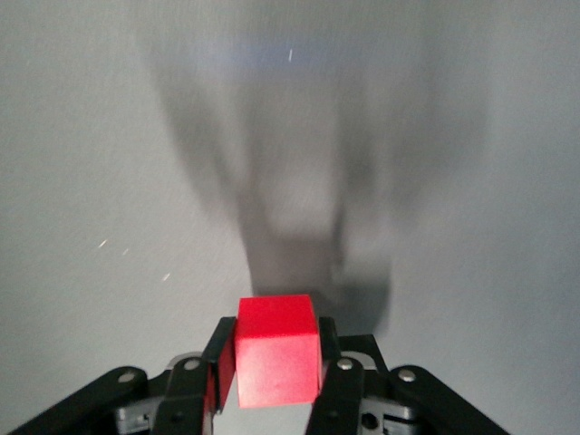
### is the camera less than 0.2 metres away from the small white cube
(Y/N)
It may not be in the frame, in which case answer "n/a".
n/a

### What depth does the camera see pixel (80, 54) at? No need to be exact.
0.15 metres

